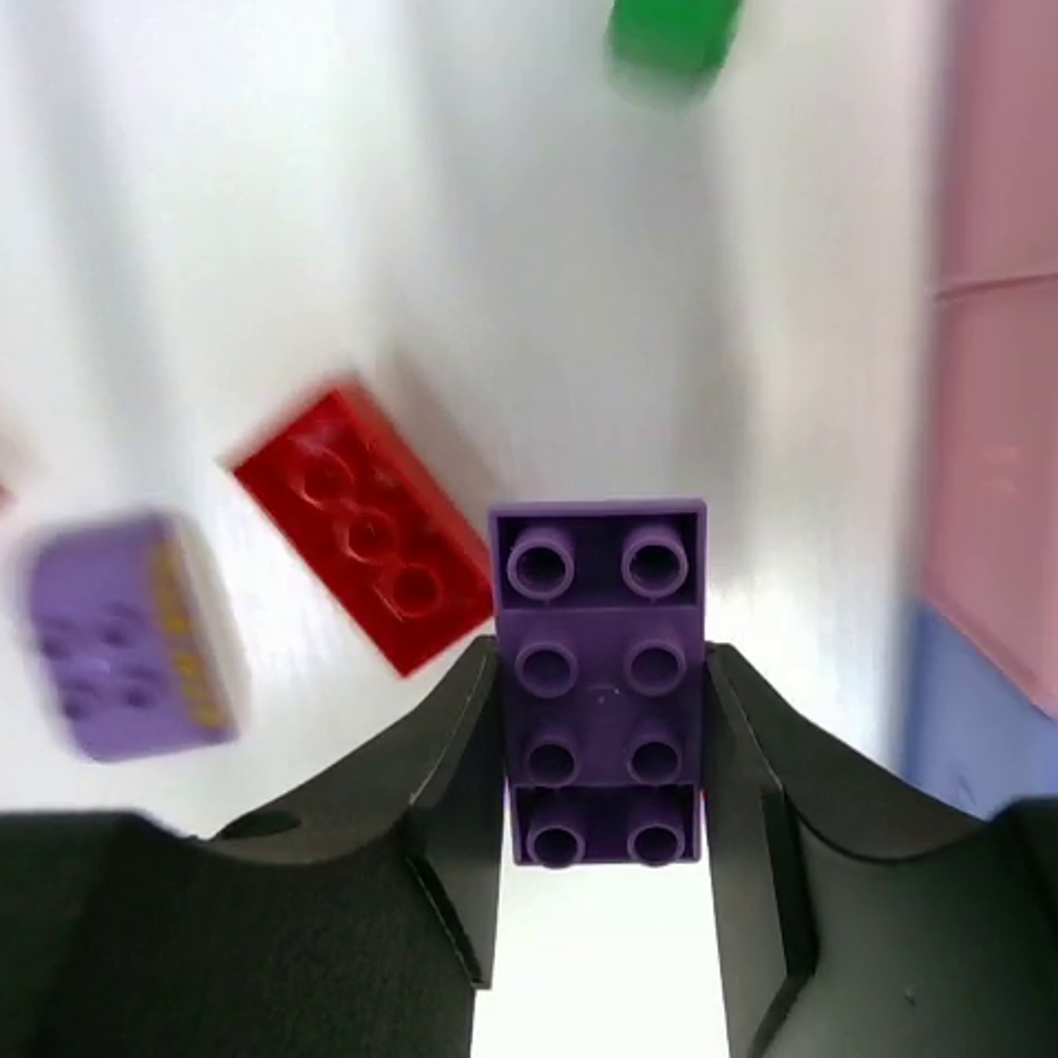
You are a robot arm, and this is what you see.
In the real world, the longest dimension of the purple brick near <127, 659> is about 0.059 metres.
